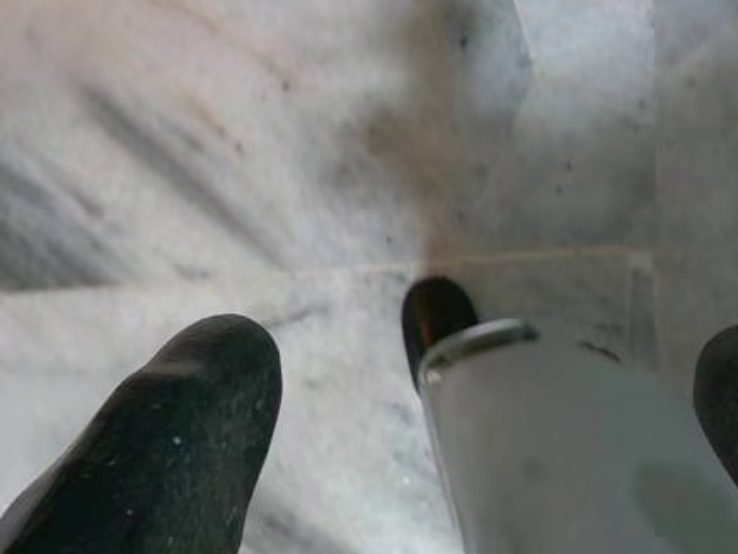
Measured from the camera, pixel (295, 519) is 66.5 cm away.
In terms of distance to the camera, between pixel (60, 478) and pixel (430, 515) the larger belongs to pixel (430, 515).
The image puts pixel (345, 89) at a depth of 64.5 cm.
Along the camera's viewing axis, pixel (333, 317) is 65.5 cm out.
